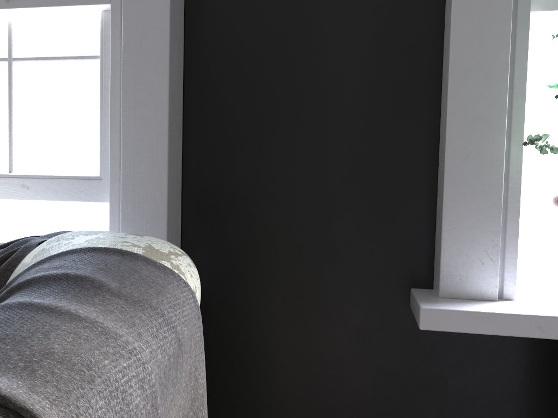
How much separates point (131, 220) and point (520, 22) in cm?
144

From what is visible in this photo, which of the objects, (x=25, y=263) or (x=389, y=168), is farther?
(x=389, y=168)

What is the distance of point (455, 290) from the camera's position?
1.55m

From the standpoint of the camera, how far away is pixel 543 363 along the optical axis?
5.39ft

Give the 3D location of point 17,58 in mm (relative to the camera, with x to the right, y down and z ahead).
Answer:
(-1026, -629, 1896)

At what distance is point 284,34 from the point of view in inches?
68.6

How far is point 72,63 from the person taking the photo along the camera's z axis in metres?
1.86

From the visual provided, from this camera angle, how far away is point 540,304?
150 centimetres

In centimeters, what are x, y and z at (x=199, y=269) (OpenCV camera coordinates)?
(-30, 19, 184)

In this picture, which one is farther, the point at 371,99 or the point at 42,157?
the point at 42,157

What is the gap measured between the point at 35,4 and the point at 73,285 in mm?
1536

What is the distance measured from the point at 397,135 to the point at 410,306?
1.97ft

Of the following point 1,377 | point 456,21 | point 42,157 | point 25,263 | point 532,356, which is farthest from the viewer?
point 42,157

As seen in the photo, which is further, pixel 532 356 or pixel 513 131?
pixel 532 356

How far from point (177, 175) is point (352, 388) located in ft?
3.32

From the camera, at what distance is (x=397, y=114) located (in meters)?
1.69

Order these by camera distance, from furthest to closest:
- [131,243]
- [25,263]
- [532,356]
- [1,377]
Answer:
[532,356] → [25,263] → [131,243] → [1,377]

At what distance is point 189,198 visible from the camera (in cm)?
184

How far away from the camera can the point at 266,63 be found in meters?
1.76

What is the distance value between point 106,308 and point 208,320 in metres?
1.22

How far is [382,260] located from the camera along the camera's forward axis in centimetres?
172

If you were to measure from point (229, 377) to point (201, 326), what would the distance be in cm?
109

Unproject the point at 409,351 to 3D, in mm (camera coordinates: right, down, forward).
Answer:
(464, 475, 1719)
